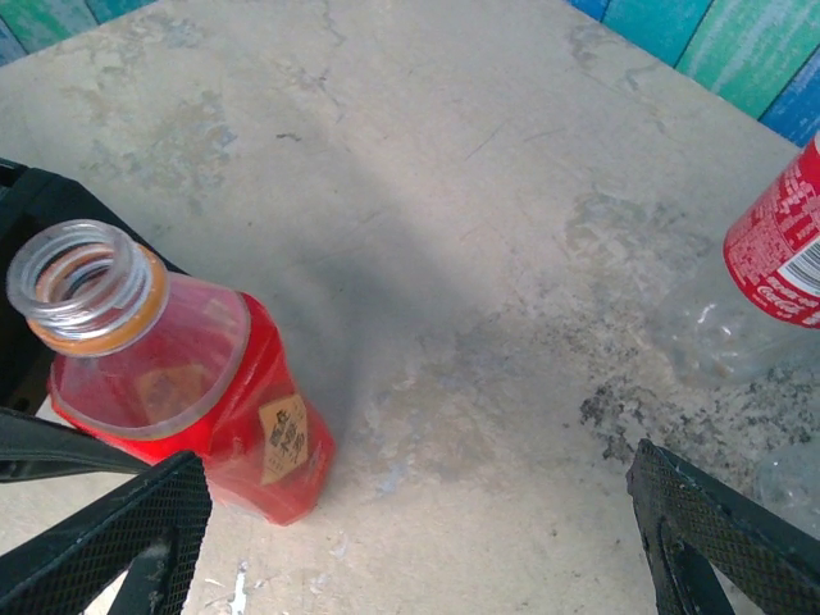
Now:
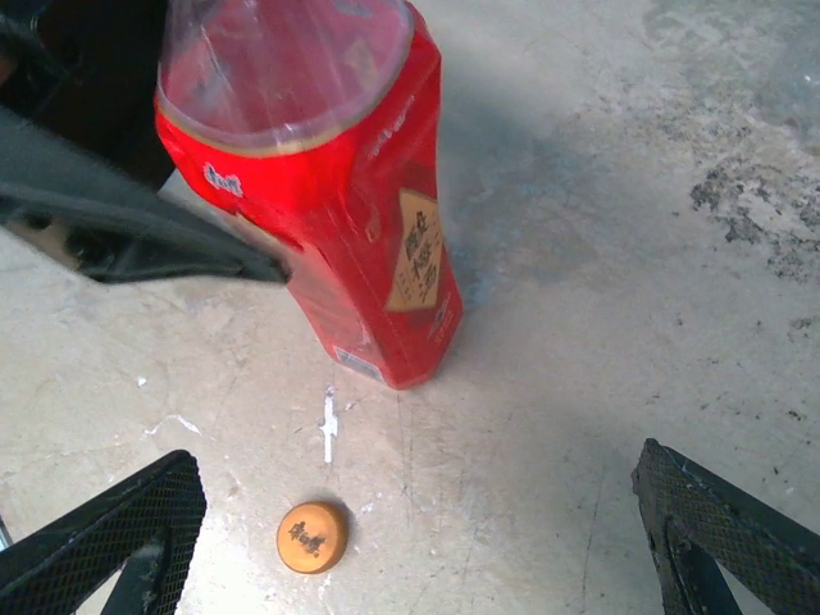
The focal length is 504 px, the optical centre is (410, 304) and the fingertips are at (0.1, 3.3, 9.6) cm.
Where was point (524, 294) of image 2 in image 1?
[427, 488]
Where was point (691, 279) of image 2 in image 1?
[569, 492]
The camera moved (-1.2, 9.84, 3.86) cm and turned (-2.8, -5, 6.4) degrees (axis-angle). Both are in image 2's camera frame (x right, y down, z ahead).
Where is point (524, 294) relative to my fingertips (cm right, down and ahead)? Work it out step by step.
Same point in image 1: (427, 488)
Lens distortion: small
Corrected for the turn = (427, 488) rotated by (2.8, 5, -6.4) degrees = (490, 457)
Parallax in y = 457 − 294 = 163 px
Pixels from centre = 457 − 304 = 153 px
Depth = (focal length × move down − pixels from centre × move ahead) ÷ parallax = (504 × 9.84 − 153 × 3.86) ÷ 163 = (4959.36 − 590.58) ÷ 163 = 4368.78 ÷ 163 = 26.8 cm
Right of the camera = (x − centre x) × depth ÷ focal length = (524 − 410) × 26.8 ÷ 504 = 6.1 cm
Down from the camera = (y − centre y) × depth ÷ focal length = (294 − 304) × 26.8 ÷ 504 = -0.5 cm
Offset = (right, down, depth) − fingertips = (6.1, -0.5, 26.8) − (0.1, 3.3, 9.6) = (6.0, -3.8, 17.2) cm
Between the fingers? no
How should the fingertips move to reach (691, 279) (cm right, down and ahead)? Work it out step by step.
Same point in image 1: (569, 492)
Lens distortion: small
Corrected for the turn = (569, 492) rotated by (2.8, 5, -6.4) degrees = (635, 449)
Parallax in y = 449 − 279 = 170 px
Pixels from centre = 449 − 304 = 145 px
Depth = (focal length × move down − pixels from centre × move ahead) ÷ parallax = (504 × 9.84 − 145 × 3.86) ÷ 170 = (4959.36 − 559.7) ÷ 170 = 4399.66 ÷ 170 = 25.9 cm
Right of the camera ≈ 14.6 cm
Down from the camera ≈ -1.3 cm
Offset = (right, down, depth) − fingertips = (14.6, -1.3, 25.9) − (0.1, 3.3, 9.6) = (14.5, -4.6, 16.3) cm
Between the fingers? no
